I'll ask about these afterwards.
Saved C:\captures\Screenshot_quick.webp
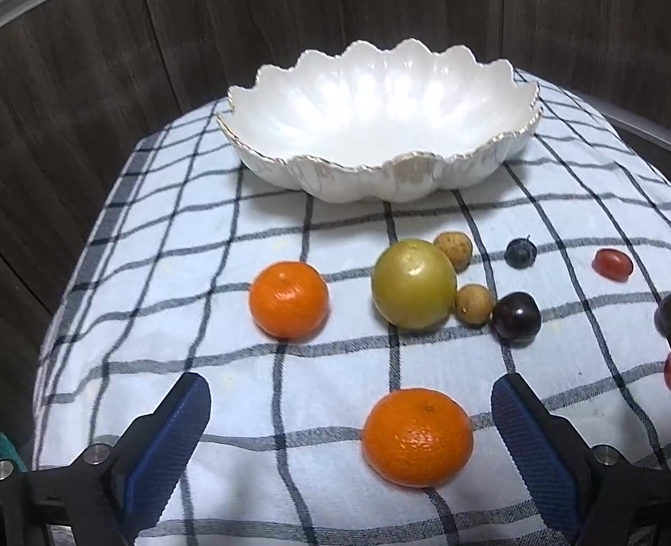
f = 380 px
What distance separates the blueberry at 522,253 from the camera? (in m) 0.221 m
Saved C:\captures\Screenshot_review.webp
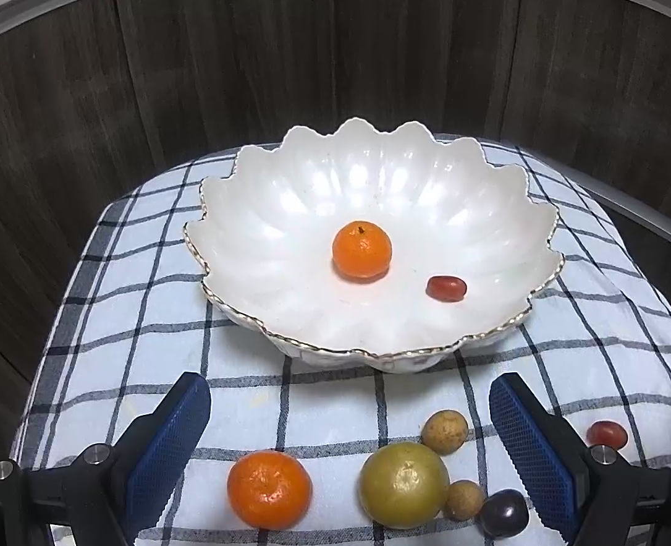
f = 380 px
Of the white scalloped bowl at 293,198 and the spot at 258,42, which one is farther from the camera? The spot at 258,42
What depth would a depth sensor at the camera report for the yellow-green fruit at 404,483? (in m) 0.157 m
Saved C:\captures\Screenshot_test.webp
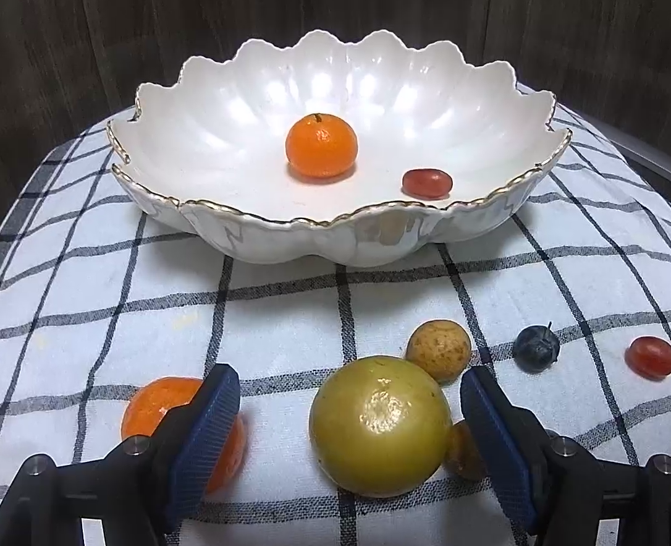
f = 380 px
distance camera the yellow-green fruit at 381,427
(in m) 0.101 m
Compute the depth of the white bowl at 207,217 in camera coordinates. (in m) 0.129 m
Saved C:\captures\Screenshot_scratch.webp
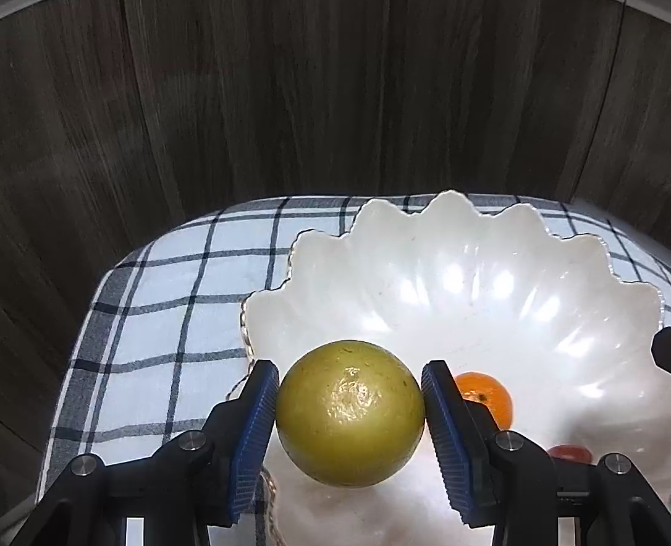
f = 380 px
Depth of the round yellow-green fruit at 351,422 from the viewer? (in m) 0.093 m
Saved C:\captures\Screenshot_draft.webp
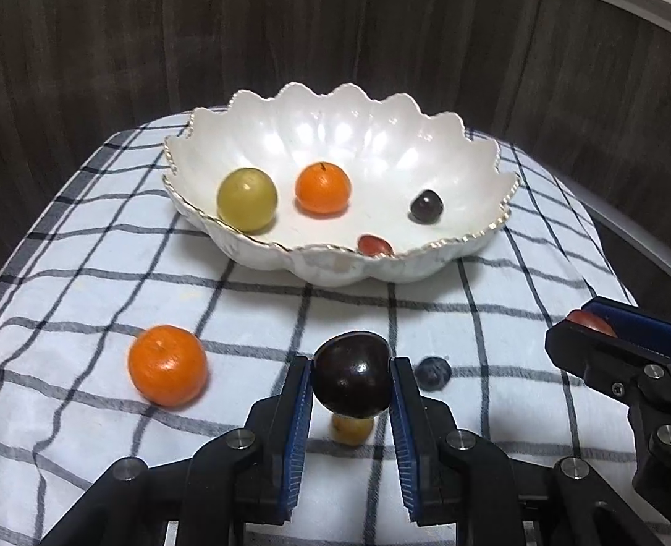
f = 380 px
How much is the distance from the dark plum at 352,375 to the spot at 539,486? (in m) 0.061 m
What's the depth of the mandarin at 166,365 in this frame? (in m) 0.175 m
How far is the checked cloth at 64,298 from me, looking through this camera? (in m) 0.229 m
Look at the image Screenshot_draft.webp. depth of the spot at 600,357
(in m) 0.100 m
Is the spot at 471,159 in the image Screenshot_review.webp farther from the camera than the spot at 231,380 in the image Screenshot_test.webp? Yes
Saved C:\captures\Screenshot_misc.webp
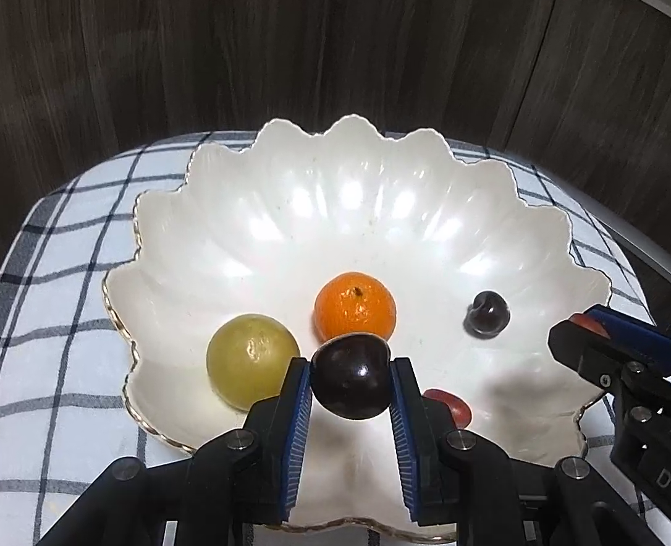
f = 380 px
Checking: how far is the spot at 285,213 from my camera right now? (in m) 0.276 m
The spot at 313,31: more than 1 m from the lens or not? No
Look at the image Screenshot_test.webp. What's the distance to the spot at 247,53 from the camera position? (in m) 0.292 m
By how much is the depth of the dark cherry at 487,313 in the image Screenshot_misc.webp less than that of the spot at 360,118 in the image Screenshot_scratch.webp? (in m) 0.428 m
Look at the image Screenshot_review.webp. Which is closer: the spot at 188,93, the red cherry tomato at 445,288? The red cherry tomato at 445,288
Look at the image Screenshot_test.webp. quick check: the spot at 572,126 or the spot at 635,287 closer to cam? The spot at 635,287
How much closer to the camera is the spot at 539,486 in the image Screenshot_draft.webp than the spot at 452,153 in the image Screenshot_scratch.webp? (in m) 0.555 m
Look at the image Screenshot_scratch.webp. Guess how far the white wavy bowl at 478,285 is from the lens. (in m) 0.279 m
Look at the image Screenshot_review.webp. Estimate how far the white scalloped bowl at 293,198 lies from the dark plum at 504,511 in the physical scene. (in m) 0.310 m
